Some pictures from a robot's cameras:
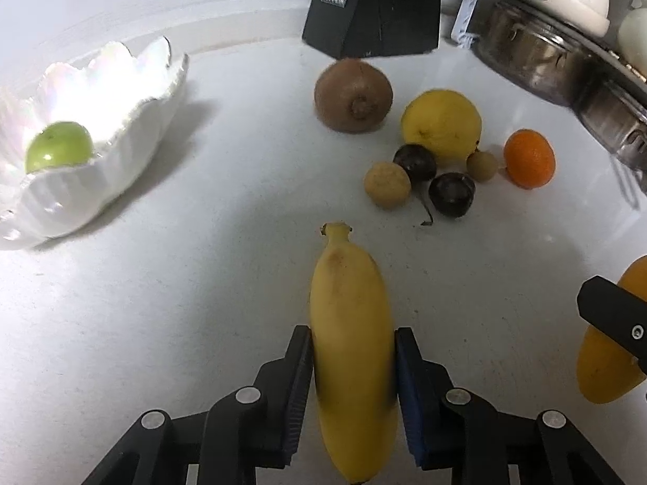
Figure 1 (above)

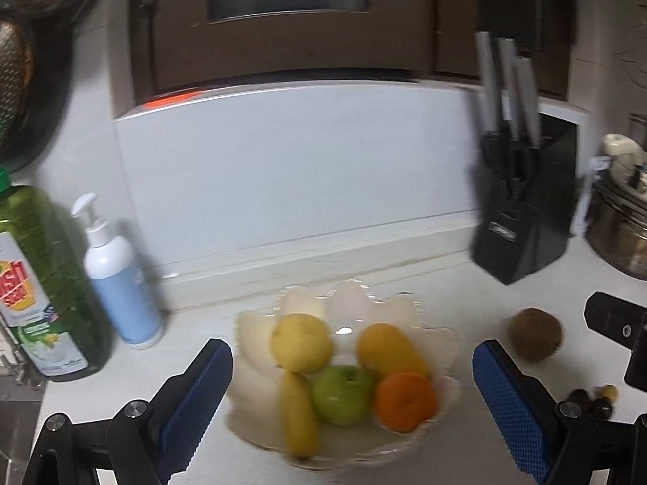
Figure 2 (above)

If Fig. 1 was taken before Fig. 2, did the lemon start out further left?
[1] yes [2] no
2
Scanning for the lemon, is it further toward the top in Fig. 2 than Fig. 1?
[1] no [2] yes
1
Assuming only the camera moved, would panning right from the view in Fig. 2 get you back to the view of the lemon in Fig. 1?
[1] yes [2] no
2
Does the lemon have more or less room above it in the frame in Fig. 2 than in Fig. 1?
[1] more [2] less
1
